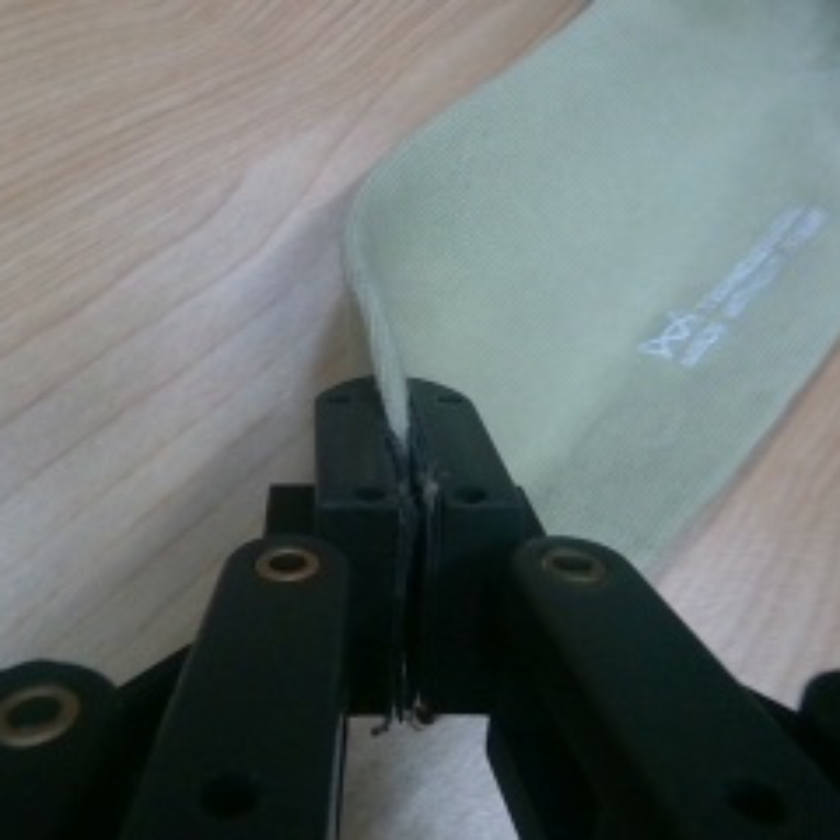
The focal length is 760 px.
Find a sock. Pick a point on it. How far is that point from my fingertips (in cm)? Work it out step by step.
Where the fingertips would meet: pixel (380, 471), depth ≈ 11.4 cm
Sock: pixel (656, 225), depth ≈ 13.1 cm
Forward = object depth − fingertip depth = 13.1 − 11.4 = 1.7 cm
Right of the fingertips ≈ 4.9 cm
Down from the fingertips ≈ -4.1 cm
Straight-line distance = √(forward² + right² + down²) = √(1.7² + 4.9² + (-4.1)²) = 6.6 cm
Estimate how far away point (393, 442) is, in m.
0.09
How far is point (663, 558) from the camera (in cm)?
10.7
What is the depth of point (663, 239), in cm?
13.0
